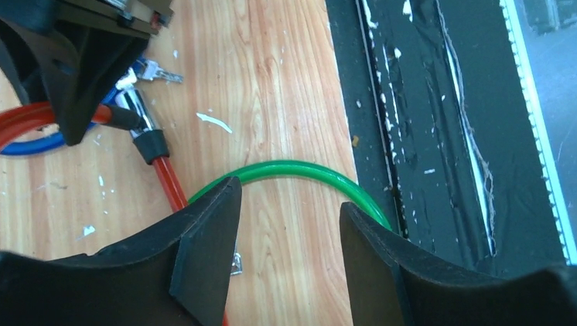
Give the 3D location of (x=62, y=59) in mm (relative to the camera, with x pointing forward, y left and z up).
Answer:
(131, 90, 41)

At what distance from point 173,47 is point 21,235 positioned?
0.202m

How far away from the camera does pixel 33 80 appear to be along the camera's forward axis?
15.7cm

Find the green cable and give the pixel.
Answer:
[291,168]

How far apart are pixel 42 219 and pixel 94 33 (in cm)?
19.2

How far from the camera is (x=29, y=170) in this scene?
27.8 centimetres

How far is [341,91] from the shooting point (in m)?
0.284

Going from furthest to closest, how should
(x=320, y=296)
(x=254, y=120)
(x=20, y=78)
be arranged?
(x=254, y=120) > (x=320, y=296) > (x=20, y=78)

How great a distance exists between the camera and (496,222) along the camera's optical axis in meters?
0.264

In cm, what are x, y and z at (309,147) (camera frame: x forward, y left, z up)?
(27.7, -1.8, 1.2)

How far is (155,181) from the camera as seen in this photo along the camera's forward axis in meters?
0.275

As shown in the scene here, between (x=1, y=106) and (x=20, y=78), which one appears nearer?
(x=20, y=78)

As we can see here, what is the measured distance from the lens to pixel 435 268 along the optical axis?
0.074 metres

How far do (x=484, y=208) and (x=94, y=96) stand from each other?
0.288 metres

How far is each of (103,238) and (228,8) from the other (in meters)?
0.223

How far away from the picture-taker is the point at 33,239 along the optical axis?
270 millimetres

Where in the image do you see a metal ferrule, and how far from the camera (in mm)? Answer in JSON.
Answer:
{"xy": [137, 114], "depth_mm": 258}

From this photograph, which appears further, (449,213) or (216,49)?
(216,49)

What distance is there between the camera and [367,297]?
9.3 centimetres
